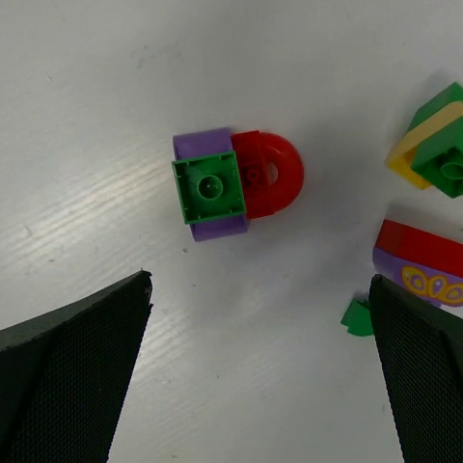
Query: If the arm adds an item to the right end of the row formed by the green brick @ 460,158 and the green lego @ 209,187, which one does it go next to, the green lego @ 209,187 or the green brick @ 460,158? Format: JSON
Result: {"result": "the green brick"}
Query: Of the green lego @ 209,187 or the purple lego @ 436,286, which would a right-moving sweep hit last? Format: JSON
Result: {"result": "the purple lego"}
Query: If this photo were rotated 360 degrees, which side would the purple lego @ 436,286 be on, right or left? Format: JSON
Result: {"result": "right"}
